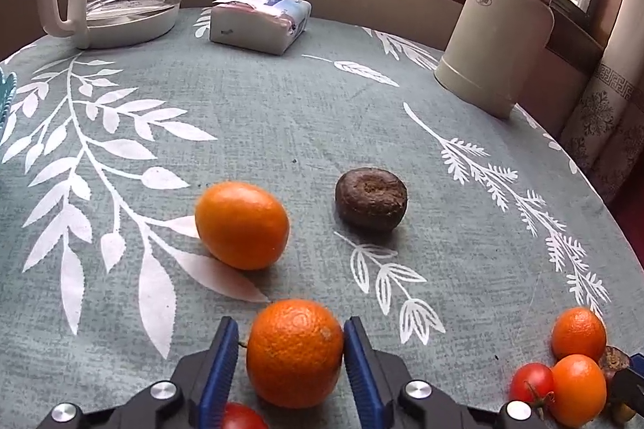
Measured from the camera, the tissue pack seen at (x=259, y=17) is 308 millimeters away.
The true width of the dark brown fruit seen at (x=369, y=197) is 40 millimeters.
Looking through the camera, the dark brown fruit seen at (x=369, y=197) is about 179 millimeters away.
Straight-line distance, the dark brown fruit seen at (x=369, y=197) to the tissue pack seen at (x=259, y=17): 264 millimeters.
